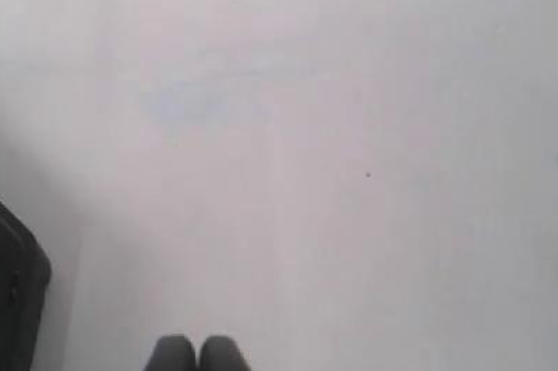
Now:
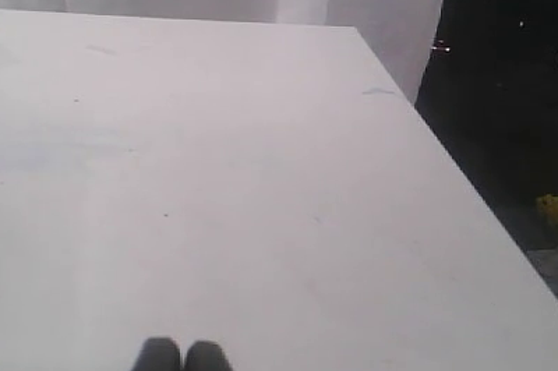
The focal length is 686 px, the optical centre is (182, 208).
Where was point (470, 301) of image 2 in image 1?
out of view
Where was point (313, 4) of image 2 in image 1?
out of view
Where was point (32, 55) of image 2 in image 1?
out of view
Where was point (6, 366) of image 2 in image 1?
out of view
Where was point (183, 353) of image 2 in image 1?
on the gripper
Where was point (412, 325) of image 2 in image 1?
out of view
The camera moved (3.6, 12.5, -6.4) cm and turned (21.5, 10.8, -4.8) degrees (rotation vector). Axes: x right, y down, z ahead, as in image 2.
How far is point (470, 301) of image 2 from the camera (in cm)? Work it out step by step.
Match in image 1: out of view, so can't triangulate
Estimated depth ≈ 36.4 cm
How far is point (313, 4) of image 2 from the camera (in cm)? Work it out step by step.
Match in image 1: out of view, so can't triangulate
Estimated depth ≈ 71.9 cm
